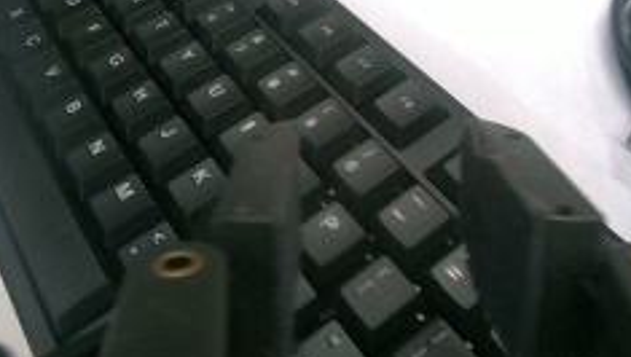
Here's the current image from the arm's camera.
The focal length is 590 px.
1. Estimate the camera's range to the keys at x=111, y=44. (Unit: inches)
7.5
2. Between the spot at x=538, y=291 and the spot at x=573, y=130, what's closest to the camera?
spot at x=538, y=291
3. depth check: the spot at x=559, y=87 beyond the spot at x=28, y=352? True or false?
True
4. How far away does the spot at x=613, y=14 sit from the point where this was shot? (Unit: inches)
8.0
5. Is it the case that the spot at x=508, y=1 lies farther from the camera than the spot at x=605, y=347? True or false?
True
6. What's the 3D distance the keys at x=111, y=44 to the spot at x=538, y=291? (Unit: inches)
6.4
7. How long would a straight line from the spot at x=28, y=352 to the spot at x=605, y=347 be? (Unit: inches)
5.6
